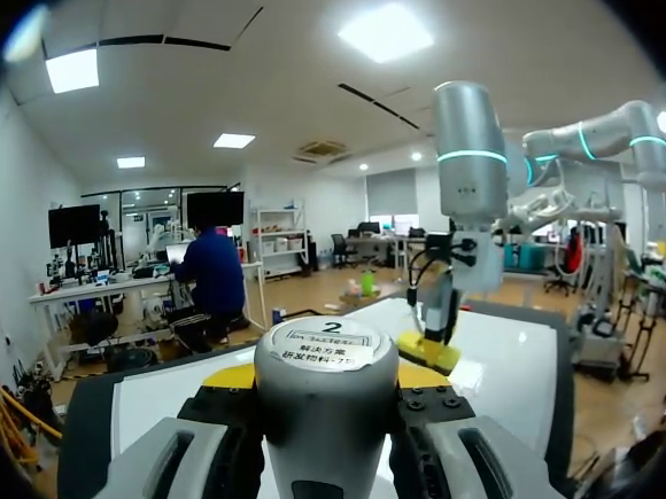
So how far away from us is pixel [281, 157] in this picture in m?
Approximately 4.83 m
Guess how far pixel [223, 185] is from the lens. Measure in m.
Approximately 5.50 m
Let me know the depth of the labelled round cap at [327, 353]. Measure in m.
Approximately 0.07 m
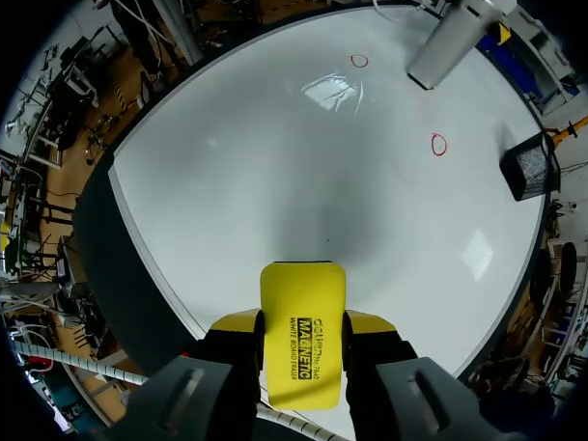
So how far away from us is the eraser at [300, 325] in this picture in m?
Approximately 0.10 m
Guess how far pixel [322, 204] is from the lens. Measure in m.
Approximately 0.19 m
Let me know the depth of pixel [396, 87]. Measure in m.
Approximately 0.20 m
